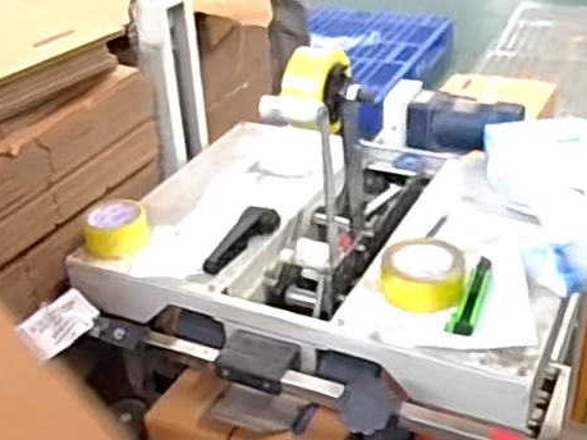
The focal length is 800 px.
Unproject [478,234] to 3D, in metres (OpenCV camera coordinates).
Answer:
(0.269, 0.021, 1.161)

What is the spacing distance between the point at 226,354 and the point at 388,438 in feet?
0.761

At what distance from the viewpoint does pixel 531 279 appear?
1060mm

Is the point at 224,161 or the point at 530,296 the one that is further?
the point at 224,161

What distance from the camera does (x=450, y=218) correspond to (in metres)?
1.220

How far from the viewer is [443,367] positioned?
3.158 ft

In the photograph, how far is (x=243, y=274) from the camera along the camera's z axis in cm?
114.6

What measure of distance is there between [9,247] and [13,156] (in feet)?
0.459

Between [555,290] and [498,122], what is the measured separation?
454 millimetres

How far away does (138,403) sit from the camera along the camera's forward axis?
44.25 inches

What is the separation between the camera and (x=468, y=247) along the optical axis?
1146 mm

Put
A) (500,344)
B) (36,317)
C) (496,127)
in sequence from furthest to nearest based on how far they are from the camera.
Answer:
(496,127)
(36,317)
(500,344)

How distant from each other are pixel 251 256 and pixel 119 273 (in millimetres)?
192

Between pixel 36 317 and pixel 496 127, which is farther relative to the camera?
pixel 496 127

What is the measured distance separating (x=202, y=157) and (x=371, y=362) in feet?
1.946

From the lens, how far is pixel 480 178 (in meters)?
1.306

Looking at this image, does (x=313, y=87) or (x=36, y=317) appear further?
(x=36, y=317)

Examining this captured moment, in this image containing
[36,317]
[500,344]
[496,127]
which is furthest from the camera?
[496,127]

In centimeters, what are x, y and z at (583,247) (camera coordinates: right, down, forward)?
(38.2, 3.6, 105.5)

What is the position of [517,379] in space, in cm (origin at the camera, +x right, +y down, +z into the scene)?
(25.7, 18.3, 92.1)

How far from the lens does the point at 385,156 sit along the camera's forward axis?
145.3 cm

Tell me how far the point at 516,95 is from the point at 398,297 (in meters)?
1.199

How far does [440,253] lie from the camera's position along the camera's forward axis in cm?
105.7
